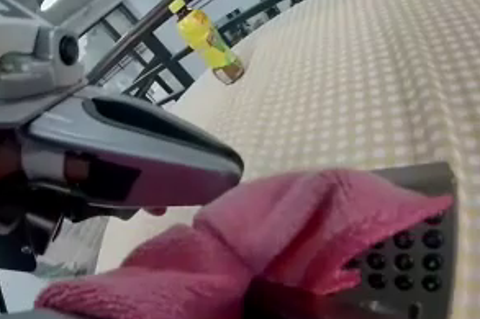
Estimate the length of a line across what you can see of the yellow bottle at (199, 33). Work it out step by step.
True size ≈ 21.7 cm
Edge pixels: (174, 0), (235, 80)
Size in pixels = sqrt((235 - 174)^2 + (80 - 0)^2) = 101 px
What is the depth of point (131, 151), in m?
0.101
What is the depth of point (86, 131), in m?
0.100
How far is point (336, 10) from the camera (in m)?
0.481
